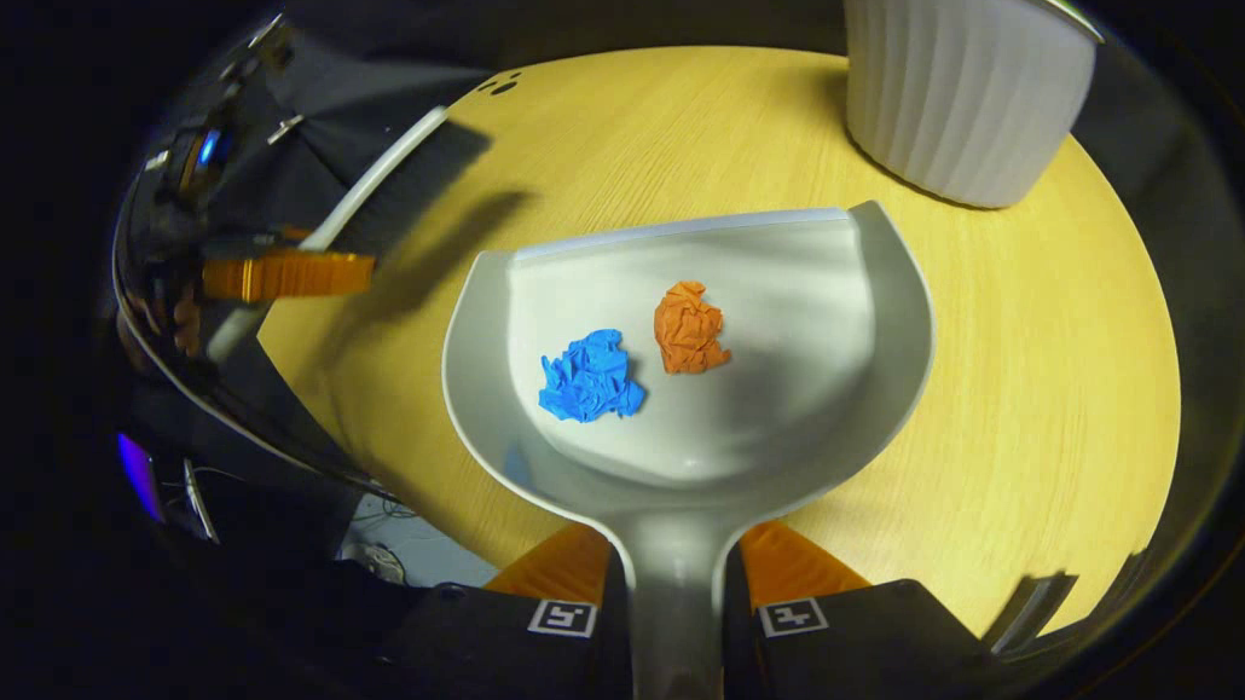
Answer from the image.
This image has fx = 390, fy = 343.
1. How much is the width of the orange paper wad at column 689, row 328 (cm)?
about 3.0 centimeters
2. How far is the orange paper wad at column 689, row 328 located from the blue paper wad at column 591, row 376 (cm)?
about 4.8 centimeters
3. Range to the blue paper wad at column 591, row 376 (cm)?
about 16.3 centimeters
